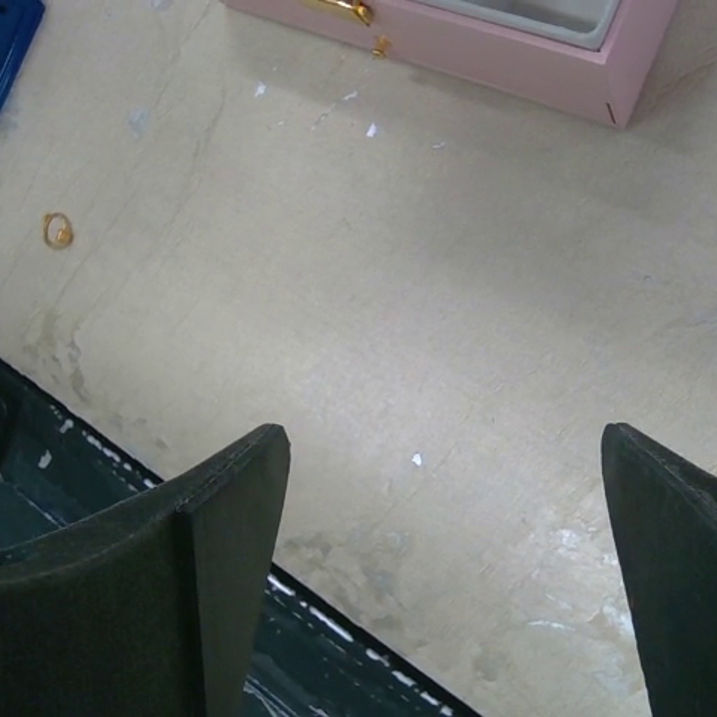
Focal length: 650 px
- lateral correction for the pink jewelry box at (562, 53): Right.
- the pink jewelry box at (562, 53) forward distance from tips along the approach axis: 5.2 inches.
